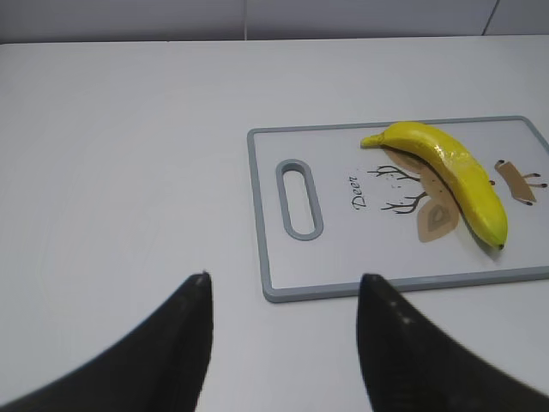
remaining stroke from the jaw tips to the pale grey handle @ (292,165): 36.5 cm
L/R of the pale grey handle w.r.t. gripper: right
